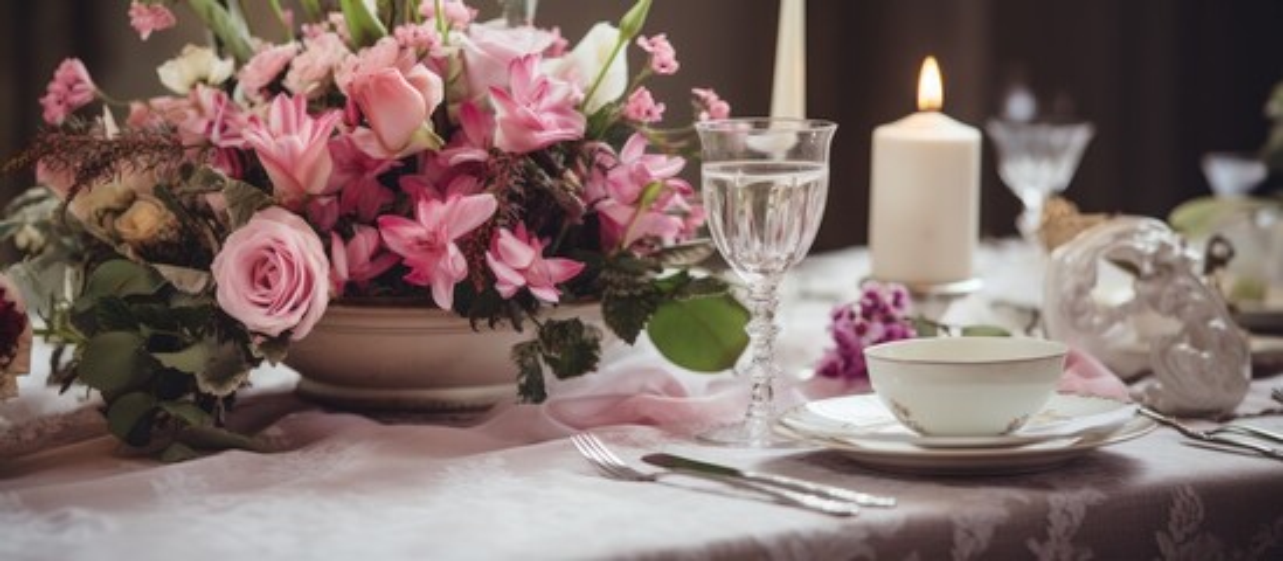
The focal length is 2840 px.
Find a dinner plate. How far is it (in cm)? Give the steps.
Location: (973, 459)
Opposite edges: (777, 431), (1150, 426)
Apparent size = √((1150 − 777)² + (431 − 426)²) = 373 px
Actual size ≈ 21.2 cm
Depth = focal length × actual size / apparent size = 2840 × 21.2 / 373 = 161.4 cm
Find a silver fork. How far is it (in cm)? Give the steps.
Location: (639, 475)
Opposite edges: (571, 440), (858, 513)
Apparent size = √((858 − 571)² + (513 − 440)²) = 296 px
Actual size ≈ 17.4 cm
Depth = focal length × actual size / apparent size = 2840 × 17.4 / 296 = 166.9 cm
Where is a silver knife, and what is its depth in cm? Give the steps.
Location: (770, 480)
Opposite edges: (643, 456), (893, 503)
Apparent size = √((893 − 643)² + (503 − 456)²) = 254 px
Actual size ≈ 14.6 cm
Depth = focal length × actual size / apparent size = 2840 × 14.6 / 254 = 163.2 cm
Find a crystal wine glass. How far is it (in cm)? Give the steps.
Location: (763, 232)
Opposite edges: (753, 445), (767, 118)
Apparent size = √((767 − 753)² + (445 − 118)²) = 327 px
Actual size ≈ 20.0 cm
Depth = focal length × actual size / apparent size = 2840 × 20.0 / 327 = 173.7 cm
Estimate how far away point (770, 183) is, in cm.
172.3
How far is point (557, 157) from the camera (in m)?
1.85
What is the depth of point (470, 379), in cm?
187.2
